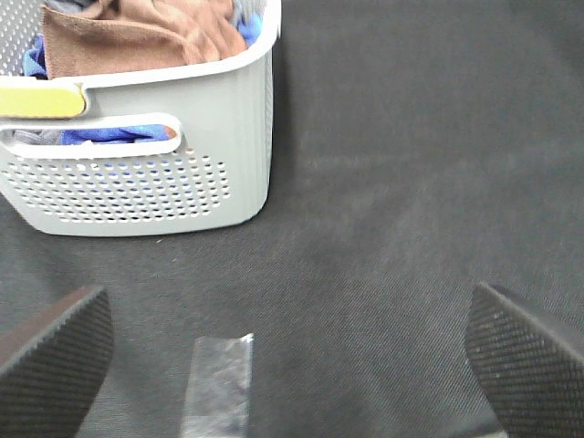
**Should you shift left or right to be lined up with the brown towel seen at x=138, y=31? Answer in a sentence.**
Measured against the claw, the brown towel seen at x=138, y=31 lies left.

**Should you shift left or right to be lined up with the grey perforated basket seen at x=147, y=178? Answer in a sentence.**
Measured against the claw, the grey perforated basket seen at x=147, y=178 lies left.

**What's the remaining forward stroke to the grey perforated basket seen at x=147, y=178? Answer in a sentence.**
Along the gripper's pointing direction, the grey perforated basket seen at x=147, y=178 lies ahead of the fingertips by 23.5cm.

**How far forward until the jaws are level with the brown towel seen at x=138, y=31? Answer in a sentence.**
The forward distance from the fingertips along the gripper's pointing direction to the brown towel seen at x=138, y=31 is 34.9cm.

